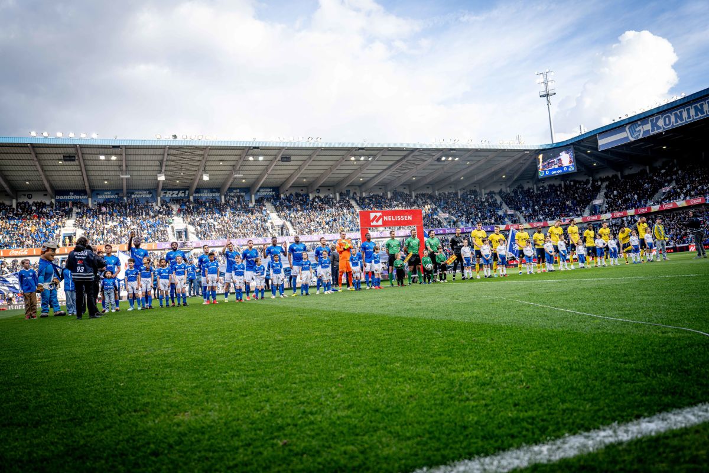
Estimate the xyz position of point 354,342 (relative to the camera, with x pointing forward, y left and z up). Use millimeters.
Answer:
(4430, 3, -1148)

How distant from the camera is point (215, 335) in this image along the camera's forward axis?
567 cm

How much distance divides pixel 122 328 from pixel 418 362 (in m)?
6.05

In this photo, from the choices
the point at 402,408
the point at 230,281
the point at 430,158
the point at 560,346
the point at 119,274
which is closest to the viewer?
the point at 402,408

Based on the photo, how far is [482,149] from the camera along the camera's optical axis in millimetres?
36000

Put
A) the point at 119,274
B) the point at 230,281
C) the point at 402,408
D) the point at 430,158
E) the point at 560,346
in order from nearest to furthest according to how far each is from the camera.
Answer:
the point at 402,408, the point at 560,346, the point at 230,281, the point at 119,274, the point at 430,158

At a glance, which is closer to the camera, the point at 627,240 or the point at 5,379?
the point at 5,379

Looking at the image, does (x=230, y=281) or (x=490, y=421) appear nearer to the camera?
(x=490, y=421)

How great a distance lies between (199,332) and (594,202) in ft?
145

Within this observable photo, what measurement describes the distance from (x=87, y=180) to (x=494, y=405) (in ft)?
126

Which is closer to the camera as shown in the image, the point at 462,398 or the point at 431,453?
the point at 431,453

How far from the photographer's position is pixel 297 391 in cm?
287

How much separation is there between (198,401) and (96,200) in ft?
132

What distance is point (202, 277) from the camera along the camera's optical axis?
13203mm

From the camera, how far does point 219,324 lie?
272 inches

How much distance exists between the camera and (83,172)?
103 ft

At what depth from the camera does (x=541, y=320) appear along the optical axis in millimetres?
4891

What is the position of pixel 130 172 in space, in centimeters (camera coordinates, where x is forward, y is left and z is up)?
(3328, 1819, 521)

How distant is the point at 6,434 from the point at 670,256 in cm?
2601

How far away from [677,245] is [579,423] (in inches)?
1427

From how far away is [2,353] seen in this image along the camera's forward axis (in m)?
5.38

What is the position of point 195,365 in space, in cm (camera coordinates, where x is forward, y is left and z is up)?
(388, 151, -122)

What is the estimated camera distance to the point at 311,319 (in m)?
6.66
